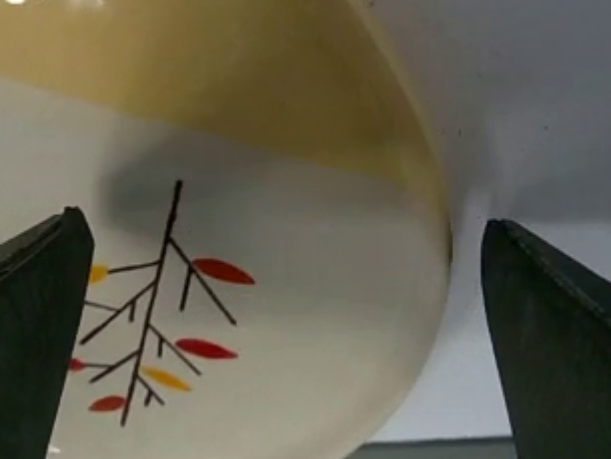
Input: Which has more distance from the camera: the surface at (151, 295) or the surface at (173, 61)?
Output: The surface at (151, 295)
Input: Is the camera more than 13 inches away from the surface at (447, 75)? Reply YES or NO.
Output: NO
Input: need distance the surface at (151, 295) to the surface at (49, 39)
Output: About 2.7 inches
